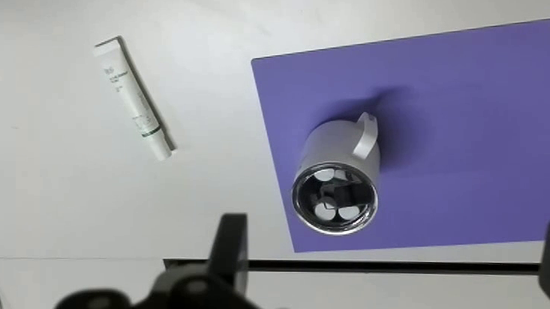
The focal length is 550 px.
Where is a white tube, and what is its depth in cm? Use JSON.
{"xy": [109, 52], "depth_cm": 59.1}
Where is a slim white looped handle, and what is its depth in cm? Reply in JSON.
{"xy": [370, 124], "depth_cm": 53.9}
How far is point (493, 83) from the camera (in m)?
0.555
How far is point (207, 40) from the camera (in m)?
0.575
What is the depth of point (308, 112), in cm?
60.2
